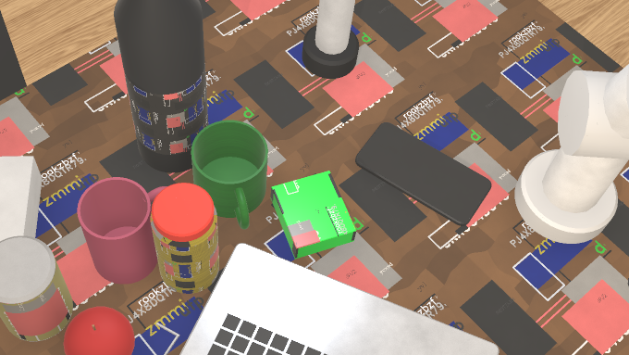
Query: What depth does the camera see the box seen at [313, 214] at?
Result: Around 96.4 centimetres.
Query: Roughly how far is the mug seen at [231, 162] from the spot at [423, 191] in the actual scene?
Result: roughly 23.7 centimetres
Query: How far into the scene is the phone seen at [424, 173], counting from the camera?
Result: Around 102.9 centimetres.
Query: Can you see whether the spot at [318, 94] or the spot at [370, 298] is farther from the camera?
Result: The spot at [318, 94] is deeper.
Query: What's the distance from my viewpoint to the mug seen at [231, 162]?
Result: 102.1 centimetres.
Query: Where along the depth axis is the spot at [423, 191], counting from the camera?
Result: It's 101.6 centimetres away.
